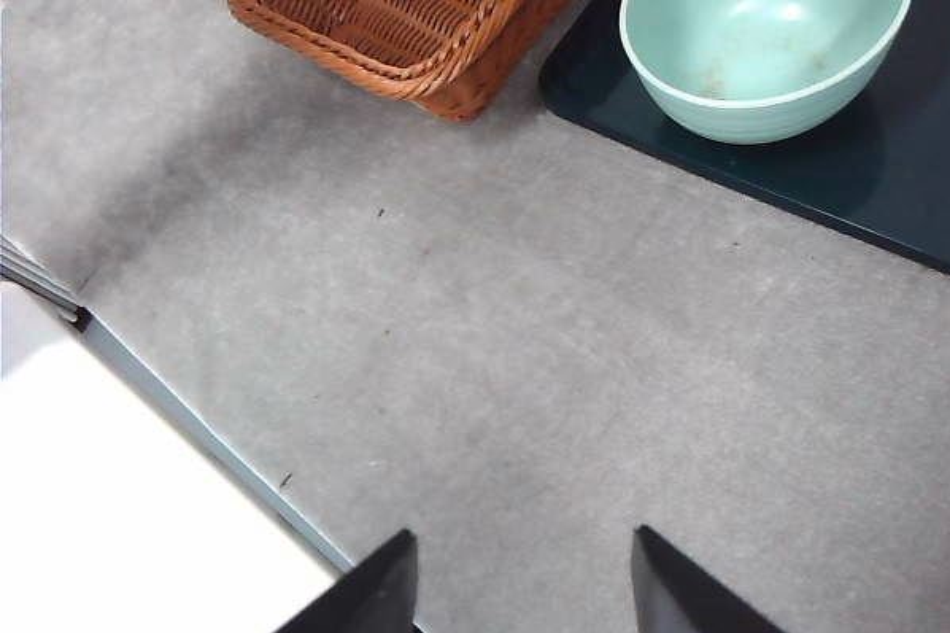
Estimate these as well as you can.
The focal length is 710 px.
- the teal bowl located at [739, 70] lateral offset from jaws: Right by 11.0 cm.
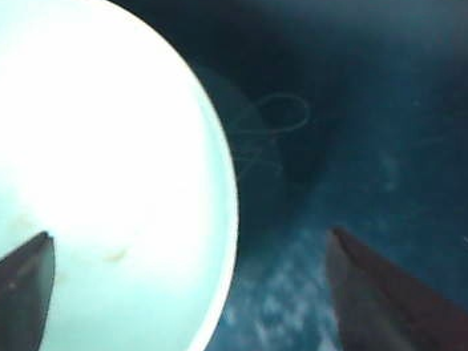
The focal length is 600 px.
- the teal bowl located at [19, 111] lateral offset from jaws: Left by 6.0 cm.
